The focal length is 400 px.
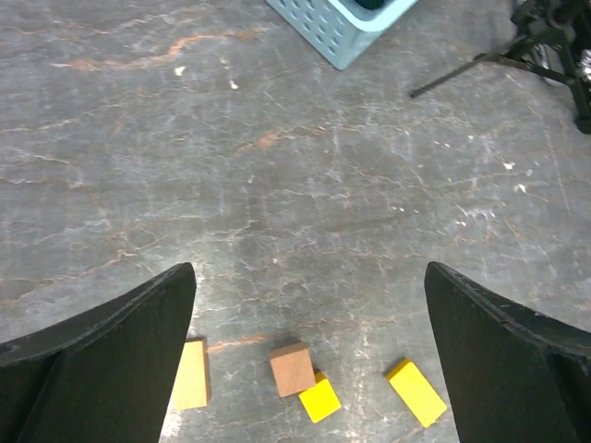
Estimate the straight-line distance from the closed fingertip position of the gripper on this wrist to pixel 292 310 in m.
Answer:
0.19

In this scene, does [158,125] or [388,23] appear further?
[158,125]

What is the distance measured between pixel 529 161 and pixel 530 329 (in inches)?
13.82

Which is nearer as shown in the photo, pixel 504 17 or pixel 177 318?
pixel 177 318

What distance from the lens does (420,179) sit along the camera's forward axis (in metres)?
0.36

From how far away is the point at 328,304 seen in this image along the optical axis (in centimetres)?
33.9

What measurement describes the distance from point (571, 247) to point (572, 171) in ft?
0.25

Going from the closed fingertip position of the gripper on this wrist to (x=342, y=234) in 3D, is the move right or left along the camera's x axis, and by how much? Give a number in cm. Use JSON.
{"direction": "right", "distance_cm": 3.6}

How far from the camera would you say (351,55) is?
337 millimetres

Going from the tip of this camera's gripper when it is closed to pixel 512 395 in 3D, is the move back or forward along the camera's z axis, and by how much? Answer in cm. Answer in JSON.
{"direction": "back", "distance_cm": 6.6}

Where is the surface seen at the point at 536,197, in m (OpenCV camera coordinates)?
(0.232, -0.023, 0.371)

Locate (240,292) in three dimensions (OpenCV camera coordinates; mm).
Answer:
(-45, 58, 332)

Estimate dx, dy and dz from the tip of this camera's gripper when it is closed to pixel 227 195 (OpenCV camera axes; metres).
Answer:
(-0.062, -0.041, 0.192)

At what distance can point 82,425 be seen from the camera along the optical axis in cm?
7.9

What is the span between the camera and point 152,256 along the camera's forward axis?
1.078 ft

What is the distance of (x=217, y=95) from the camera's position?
1.148ft

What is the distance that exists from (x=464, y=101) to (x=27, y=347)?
15.43 inches

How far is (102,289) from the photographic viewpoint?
32.2 cm

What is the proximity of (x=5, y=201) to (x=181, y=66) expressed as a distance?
0.18 metres

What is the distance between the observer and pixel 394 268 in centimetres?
34.8

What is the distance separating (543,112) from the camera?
1.257ft

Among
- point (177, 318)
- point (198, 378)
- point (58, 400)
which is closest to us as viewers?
point (58, 400)

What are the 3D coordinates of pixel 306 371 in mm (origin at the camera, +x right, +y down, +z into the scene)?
(8, 114, 301)

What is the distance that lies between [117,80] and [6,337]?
0.723 ft

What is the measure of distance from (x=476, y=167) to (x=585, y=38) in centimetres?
16.1

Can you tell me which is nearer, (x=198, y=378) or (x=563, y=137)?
(x=198, y=378)

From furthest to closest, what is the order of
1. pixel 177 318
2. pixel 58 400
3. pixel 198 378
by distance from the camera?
1. pixel 198 378
2. pixel 177 318
3. pixel 58 400
